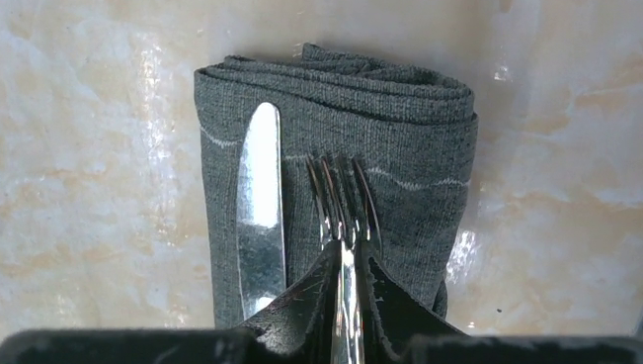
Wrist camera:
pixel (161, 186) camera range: 19.2 centimeters
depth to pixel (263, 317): 8.4 centimeters
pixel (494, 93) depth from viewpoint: 14.3 centimeters
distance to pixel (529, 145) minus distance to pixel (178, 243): -5.5 centimeters
